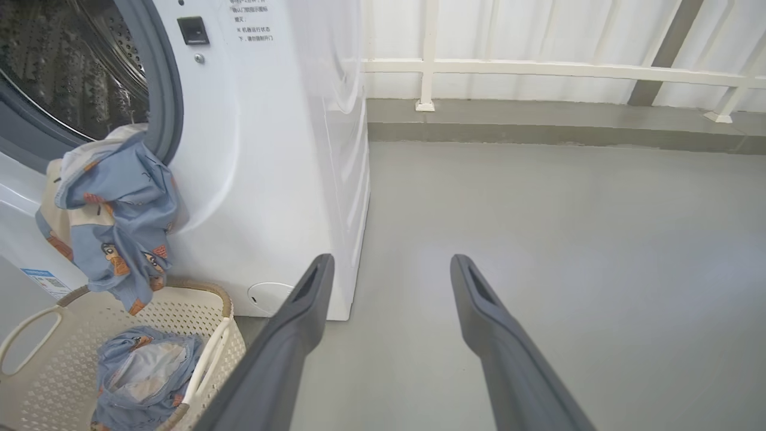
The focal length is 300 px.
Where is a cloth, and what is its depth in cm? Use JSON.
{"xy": [105, 217], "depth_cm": 34.1}
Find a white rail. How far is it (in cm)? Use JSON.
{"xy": [434, 67], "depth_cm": 96.8}
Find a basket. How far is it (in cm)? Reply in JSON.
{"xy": [200, 306], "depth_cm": 46.2}
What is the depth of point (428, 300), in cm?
56.7
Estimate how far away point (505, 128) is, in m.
0.997
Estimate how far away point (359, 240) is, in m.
0.616
